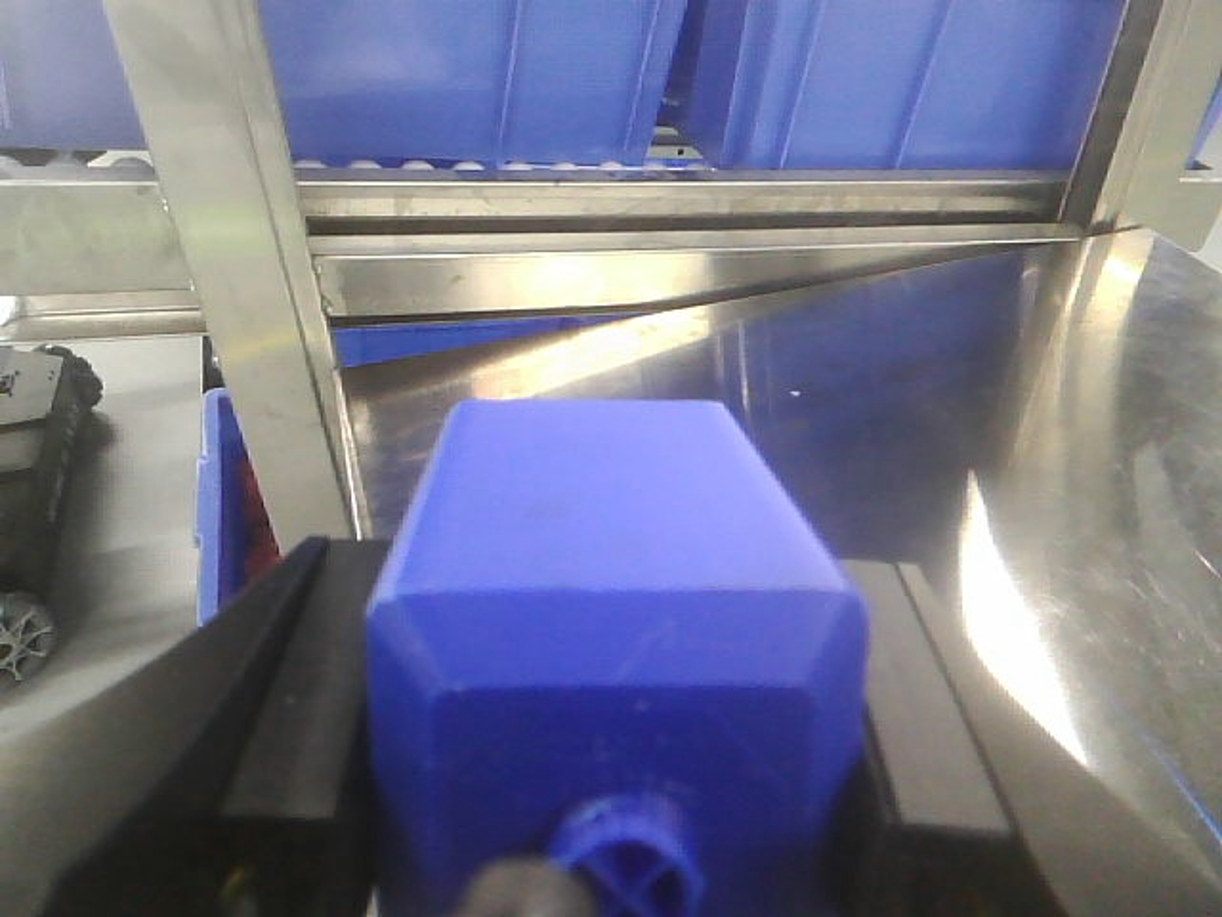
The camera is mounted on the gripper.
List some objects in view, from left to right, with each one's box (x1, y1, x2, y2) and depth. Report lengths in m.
- blue plastic bin: [0, 0, 685, 164], 0.620 m
- blue plastic bin: [369, 399, 867, 917], 0.076 m
- blue plastic bin: [678, 0, 1125, 170], 0.673 m

